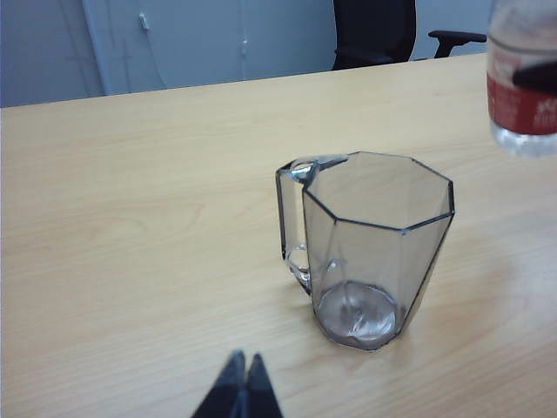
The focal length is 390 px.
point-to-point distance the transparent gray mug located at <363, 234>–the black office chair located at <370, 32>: 1.62m
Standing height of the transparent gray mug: 0.10m
